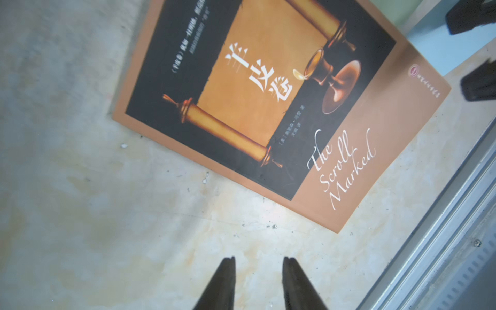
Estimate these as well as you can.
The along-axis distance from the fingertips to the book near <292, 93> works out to 7.2 cm.
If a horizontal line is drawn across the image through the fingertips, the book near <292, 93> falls above it.
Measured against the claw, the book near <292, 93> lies right.
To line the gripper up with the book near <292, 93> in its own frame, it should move 3.1 cm right and 7.1 cm up.
